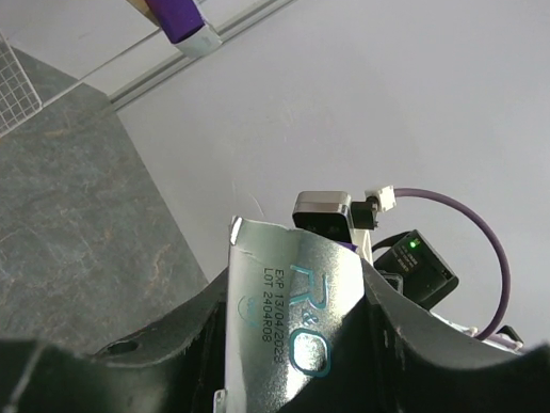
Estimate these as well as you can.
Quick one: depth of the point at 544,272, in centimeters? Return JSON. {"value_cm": 81.2}
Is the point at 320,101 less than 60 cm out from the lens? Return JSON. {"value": false}
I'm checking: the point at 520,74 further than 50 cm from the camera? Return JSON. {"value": true}
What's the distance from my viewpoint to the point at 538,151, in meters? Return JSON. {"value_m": 0.814}
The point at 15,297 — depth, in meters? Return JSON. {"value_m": 0.422}
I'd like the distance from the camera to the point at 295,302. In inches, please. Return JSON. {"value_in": 3.7}
